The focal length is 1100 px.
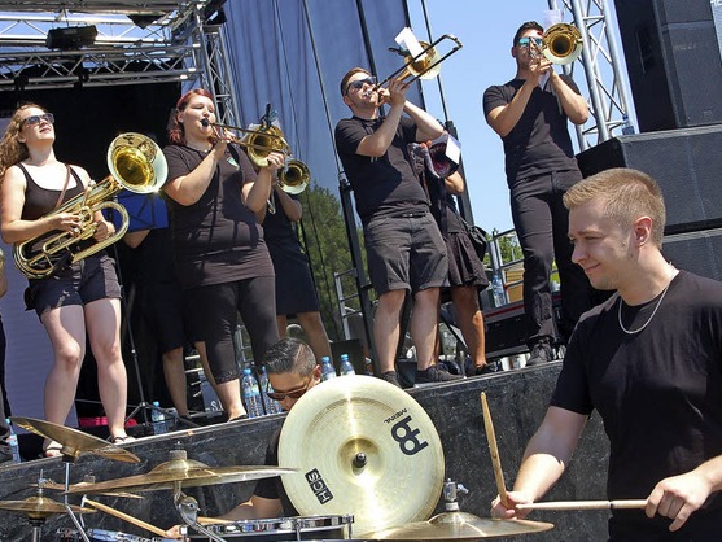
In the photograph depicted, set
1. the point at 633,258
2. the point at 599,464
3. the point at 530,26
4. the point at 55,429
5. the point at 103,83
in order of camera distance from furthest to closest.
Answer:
the point at 103,83 > the point at 530,26 > the point at 599,464 > the point at 55,429 > the point at 633,258

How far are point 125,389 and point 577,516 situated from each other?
7.39ft

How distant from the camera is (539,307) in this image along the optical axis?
593cm

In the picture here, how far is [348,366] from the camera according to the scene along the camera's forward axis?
7405 millimetres

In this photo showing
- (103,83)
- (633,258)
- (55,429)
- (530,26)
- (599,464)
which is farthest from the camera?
(103,83)

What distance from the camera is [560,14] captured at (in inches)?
256

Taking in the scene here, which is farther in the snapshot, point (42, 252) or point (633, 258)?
point (42, 252)

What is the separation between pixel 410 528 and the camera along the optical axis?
124 inches

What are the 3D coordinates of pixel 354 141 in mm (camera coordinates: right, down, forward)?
(-35, -702, 5990)

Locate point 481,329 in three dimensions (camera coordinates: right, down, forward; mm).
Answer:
(697, 341, 6352)

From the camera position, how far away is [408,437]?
4169 mm

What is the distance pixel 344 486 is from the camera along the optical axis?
4029 millimetres

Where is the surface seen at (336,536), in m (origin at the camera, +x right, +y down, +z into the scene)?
(-0.08, 0.84, 3.47)

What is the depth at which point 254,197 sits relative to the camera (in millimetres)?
5803

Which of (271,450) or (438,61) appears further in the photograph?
(438,61)

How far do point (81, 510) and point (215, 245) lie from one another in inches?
84.0

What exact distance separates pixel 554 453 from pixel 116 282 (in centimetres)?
290

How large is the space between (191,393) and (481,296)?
3.00m

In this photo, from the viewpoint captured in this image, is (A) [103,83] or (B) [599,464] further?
(A) [103,83]

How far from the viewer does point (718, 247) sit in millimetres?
6057

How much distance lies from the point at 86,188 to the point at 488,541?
8.53 feet

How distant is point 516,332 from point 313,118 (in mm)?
4060

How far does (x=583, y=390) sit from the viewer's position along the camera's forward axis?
3148 millimetres
